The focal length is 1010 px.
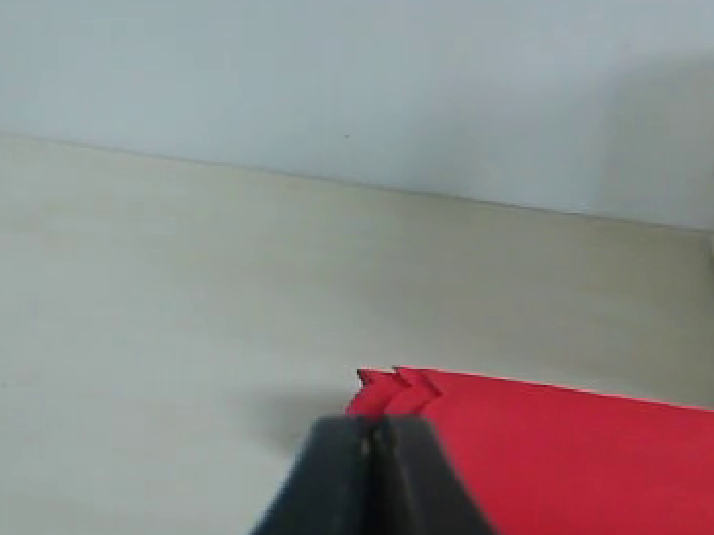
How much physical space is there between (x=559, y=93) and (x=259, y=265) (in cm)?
23.4

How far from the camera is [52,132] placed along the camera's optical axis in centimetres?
70.9

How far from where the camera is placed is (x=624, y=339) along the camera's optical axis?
22.31 inches

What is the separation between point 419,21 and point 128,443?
13.50 inches

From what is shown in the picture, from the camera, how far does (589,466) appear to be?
17.70 inches

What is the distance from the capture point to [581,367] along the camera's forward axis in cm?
53.4

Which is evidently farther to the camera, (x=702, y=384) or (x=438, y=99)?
(x=438, y=99)

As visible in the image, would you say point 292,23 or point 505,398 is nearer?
point 505,398

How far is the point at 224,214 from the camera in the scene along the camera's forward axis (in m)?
0.64

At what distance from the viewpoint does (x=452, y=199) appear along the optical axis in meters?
0.70

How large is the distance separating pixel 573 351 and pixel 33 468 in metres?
0.28

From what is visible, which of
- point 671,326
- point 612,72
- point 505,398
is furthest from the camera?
point 612,72

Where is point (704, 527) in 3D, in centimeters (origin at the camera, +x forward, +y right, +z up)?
(42.5, 14.4, -10.8)

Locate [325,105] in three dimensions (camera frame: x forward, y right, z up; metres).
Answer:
(0.682, -0.022, 0.110)

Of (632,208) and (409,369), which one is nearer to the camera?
(409,369)

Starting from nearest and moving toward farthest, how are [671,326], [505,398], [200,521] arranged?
[200,521]
[505,398]
[671,326]

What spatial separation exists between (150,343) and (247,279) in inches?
3.24

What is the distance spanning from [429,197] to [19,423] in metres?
0.34

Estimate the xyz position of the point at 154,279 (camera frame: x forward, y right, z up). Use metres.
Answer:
(0.565, -0.113, -0.007)

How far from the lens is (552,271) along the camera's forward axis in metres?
0.63

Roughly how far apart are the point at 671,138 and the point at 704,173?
0.04 m

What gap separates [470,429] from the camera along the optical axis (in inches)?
18.20

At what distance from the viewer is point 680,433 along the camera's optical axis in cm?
47.9
